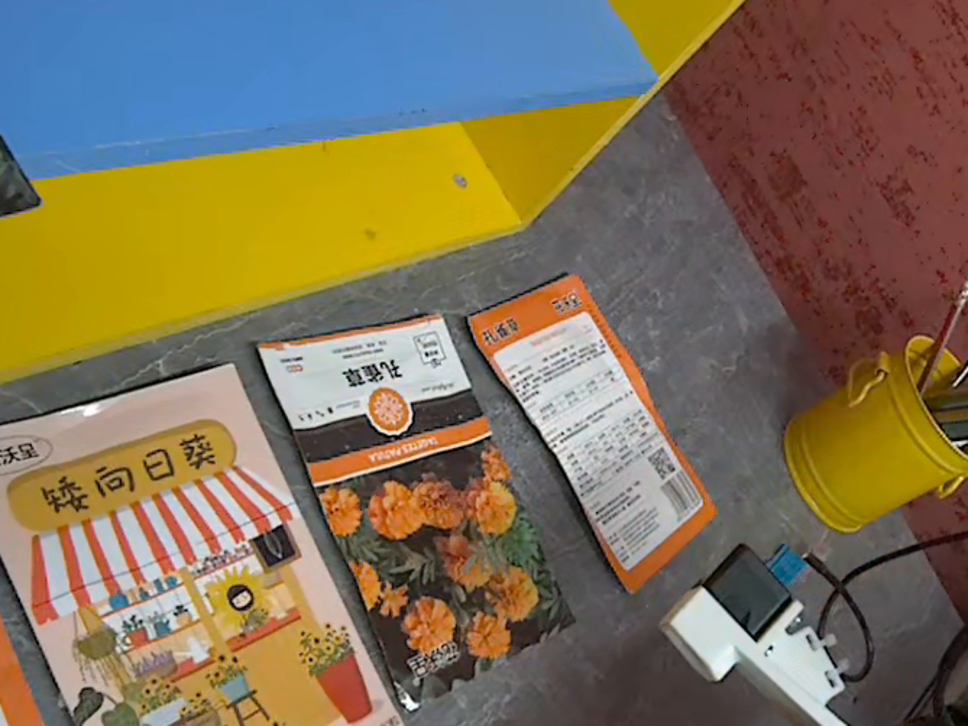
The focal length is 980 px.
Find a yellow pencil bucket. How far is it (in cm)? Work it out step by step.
Pixel: (873, 457)
Opposite edges: (799, 489), (930, 412)
Apparent size = sqrt((930 - 799)^2 + (489 - 412)^2) = 152 px
Real size ≈ 11.0 cm
Distance from the camera = focal length * real size / apparent size = 980 * 11.0 / 152 = 70.9 cm
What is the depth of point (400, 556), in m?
0.46
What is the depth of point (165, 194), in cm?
45.4
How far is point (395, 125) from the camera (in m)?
0.39
